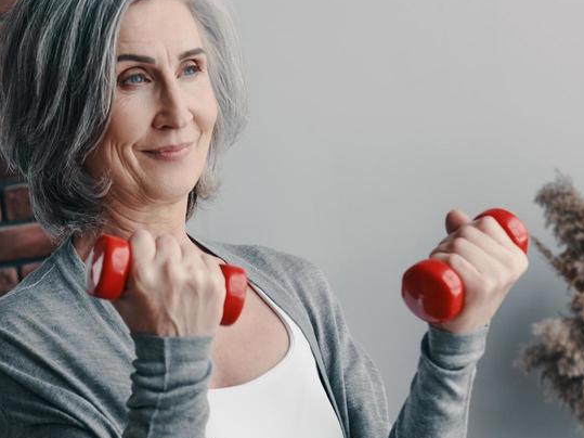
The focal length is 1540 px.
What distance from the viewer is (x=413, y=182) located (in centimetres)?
276

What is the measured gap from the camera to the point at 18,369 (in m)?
1.30

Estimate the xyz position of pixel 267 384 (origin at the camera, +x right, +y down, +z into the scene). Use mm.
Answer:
(-22, 149, 1398)

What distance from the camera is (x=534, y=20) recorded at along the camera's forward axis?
2749mm

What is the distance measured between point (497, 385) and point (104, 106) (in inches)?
60.0

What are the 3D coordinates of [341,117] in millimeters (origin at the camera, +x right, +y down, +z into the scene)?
(86, -178, 2773)

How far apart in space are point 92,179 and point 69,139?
0.16 ft

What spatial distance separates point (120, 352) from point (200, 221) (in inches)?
57.8

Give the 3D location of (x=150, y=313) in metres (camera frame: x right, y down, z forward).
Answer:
(-0.11, 0.07, 1.19)

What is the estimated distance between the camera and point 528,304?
274 centimetres

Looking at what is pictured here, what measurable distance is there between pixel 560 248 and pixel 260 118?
1.86ft

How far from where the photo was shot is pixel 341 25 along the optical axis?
2771mm

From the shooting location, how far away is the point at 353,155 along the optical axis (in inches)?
109

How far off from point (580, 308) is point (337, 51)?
621 millimetres

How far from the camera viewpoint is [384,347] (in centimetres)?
277

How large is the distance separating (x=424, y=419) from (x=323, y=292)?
21 cm

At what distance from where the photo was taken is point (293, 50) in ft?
9.12

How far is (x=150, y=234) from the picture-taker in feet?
3.95
